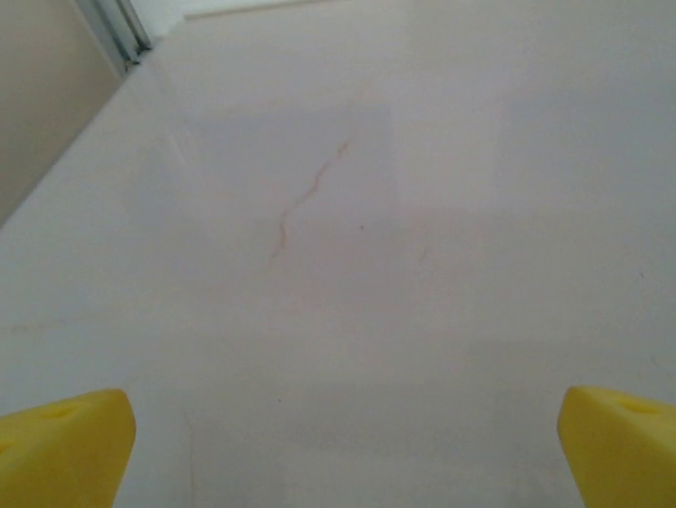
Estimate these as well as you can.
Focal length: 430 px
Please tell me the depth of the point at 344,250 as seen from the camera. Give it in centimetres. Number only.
19.5
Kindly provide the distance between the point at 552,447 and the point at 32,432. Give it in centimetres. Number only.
13.4
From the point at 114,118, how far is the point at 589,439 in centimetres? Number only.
35.3
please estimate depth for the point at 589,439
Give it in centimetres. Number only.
8.4
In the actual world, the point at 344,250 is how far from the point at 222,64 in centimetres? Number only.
23.8
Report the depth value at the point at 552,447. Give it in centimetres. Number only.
12.9
